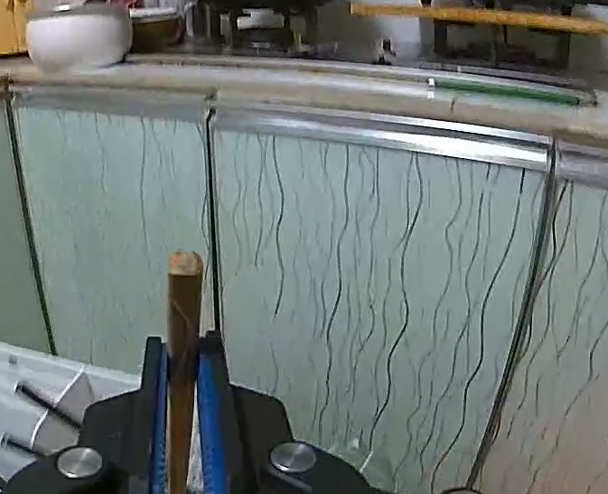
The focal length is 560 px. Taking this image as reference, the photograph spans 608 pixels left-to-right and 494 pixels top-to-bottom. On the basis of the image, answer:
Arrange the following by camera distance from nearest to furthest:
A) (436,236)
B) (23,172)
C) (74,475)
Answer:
(74,475)
(436,236)
(23,172)

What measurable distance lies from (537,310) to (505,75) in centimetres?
30.7

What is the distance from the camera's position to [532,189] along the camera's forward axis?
579mm

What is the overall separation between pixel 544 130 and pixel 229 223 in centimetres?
44.6

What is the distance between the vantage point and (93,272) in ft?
3.18

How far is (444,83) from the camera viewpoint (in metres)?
0.64

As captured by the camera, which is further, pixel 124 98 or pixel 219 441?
pixel 124 98

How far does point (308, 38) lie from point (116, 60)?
34.1 cm

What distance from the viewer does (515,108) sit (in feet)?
1.85

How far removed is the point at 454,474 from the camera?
0.77m

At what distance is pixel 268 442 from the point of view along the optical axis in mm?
91

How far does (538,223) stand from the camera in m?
0.58

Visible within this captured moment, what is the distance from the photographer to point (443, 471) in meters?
0.78

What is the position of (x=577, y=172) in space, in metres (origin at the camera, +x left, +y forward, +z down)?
(-0.297, 0.540, -0.073)

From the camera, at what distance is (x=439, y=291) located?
680 mm

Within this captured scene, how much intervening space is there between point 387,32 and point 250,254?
2.115 ft

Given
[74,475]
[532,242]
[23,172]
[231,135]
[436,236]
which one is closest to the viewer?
[74,475]

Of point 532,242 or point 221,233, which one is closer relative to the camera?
point 532,242

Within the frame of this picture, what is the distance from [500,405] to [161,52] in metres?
0.77

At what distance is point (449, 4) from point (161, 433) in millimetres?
937

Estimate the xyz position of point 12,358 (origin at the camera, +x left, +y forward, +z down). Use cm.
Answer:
(22.2, 38.2, 9.0)

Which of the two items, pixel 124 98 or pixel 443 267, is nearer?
pixel 443 267

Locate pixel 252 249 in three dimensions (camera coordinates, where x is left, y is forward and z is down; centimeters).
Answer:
(7.3, 78.5, 0.4)
